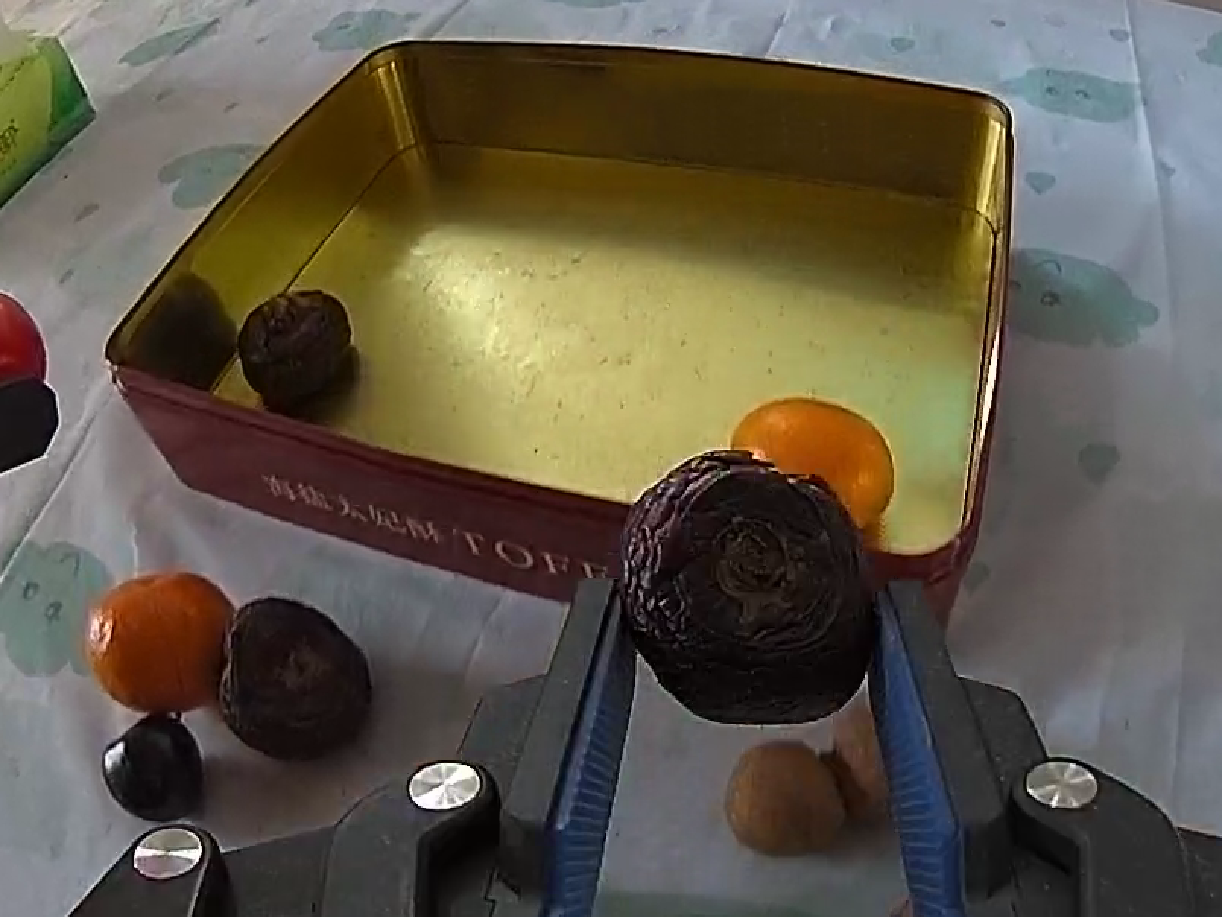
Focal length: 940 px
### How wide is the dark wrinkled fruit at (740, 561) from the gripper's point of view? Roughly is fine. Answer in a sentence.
The true width of the dark wrinkled fruit at (740, 561) is 31 mm.

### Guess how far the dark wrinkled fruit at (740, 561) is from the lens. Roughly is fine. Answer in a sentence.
The distance between the camera and the dark wrinkled fruit at (740, 561) comes out to 112 mm.

